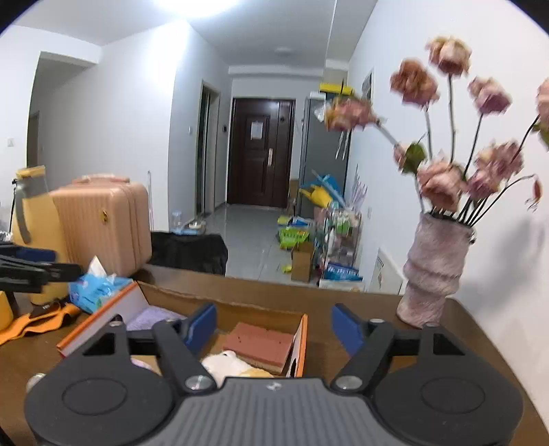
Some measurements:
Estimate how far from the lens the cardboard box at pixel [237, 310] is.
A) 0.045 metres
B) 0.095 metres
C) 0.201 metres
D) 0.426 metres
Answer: D
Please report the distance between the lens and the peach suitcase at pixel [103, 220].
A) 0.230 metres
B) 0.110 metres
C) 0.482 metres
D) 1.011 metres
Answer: C
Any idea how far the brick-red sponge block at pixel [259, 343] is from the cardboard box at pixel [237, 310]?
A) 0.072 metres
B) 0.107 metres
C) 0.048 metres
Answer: A
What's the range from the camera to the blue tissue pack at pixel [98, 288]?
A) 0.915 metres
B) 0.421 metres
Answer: B
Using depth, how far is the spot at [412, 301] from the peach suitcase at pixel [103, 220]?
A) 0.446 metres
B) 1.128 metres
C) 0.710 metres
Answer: C
